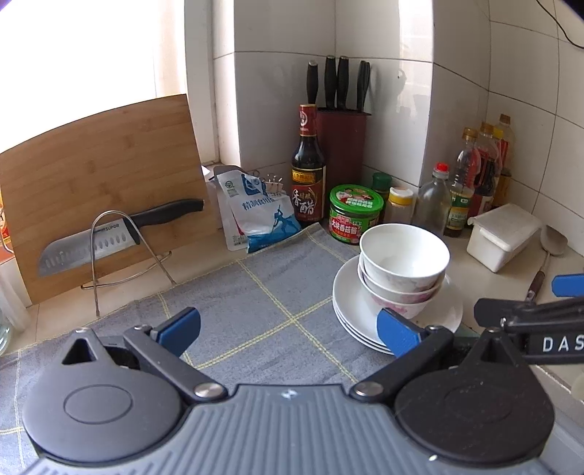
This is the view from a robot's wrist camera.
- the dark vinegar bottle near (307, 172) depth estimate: 486 mm
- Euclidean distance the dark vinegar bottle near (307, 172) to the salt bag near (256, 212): 119 mm
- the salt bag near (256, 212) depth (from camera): 481 mm
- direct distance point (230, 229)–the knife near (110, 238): 221 mm
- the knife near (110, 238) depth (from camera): 340 mm
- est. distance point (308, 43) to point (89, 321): 665 mm
